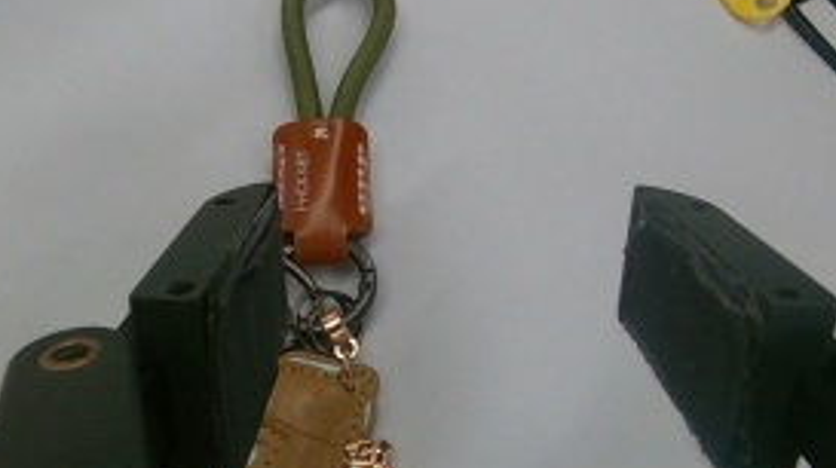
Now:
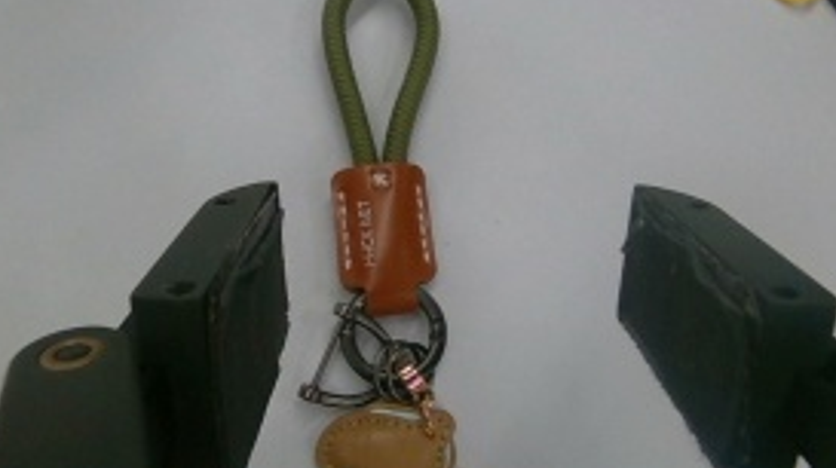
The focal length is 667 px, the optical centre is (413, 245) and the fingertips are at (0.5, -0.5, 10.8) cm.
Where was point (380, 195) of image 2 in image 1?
[319, 148]
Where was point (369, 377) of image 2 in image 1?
[292, 327]
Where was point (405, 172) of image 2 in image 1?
[347, 129]
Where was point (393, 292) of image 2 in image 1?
[324, 240]
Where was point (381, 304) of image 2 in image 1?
[310, 251]
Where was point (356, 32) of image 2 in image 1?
[317, 19]
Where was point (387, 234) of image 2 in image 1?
[322, 183]
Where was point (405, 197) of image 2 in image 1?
[345, 152]
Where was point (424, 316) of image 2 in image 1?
[355, 267]
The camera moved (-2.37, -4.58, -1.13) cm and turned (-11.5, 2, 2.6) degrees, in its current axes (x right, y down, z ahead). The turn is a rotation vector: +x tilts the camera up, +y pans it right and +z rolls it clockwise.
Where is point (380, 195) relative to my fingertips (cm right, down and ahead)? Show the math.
Match in image 1: (319, 148)
Lens distortion: small
With the camera's turn undone = (319, 148) rotated by (11.5, -2, -2.6) degrees = (282, 10)
Shift in y = 10 - 195 = -185 px
Pixels from centre = 10 - 245 = -235 px
Depth = (focal length × move down - pixels from centre × move ahead) / shift = (667 × (-4.58) - (-235) × (-1.13)) / (-185) = (-3054.86 - 265.55) / (-185) = -3320.41 / (-185) = 17.9 cm
Right of the camera = (x - centre x) × depth / focal length = (380 - 413) × 17.9 / 667 = -0.9 cm
Down from the camera = (y - centre y) × depth / focal length = (195 - 245) × 17.9 / 667 = -1.3 cm
Offset = (right, down, depth) - fingertips = (-0.9, -1.3, 17.9) - (0.5, -0.5, 10.8) = (-1.4, -0.8, 7.1) cm
Between the fingers? no
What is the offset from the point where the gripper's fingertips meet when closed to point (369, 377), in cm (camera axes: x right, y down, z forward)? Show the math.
Match in image 1: (292, 327)
Lens distortion: small
With the camera's turn undone = (292, 327) rotated by (11.5, -2, -2.6) degrees = (269, 199)
Shift in y = 199 - 377 = -178 px
Pixels from centre = 199 - 245 = -46 px
Depth = (focal length × move down - pixels from centre × move ahead) / shift = (667 × (-4.58) - (-46) × (-1.13)) / (-178) = (-3054.86 - 51.98) / (-178) = -3106.84 / (-178) = 17.5 cm
Right of the camera = (x - centre x) × depth / focal length = (369 - 413) × 17.5 / 667 = -1.2 cm
Down from the camera = (y - centre y) × depth / focal length = (377 - 245) × 17.5 / 667 = 3.5 cm
Offset = (right, down, depth) - fingertips = (-1.2, 3.5, 17.5) - (0.5, -0.5, 10.8) = (-1.7, 4.0, 6.7) cm
Between the fingers? no
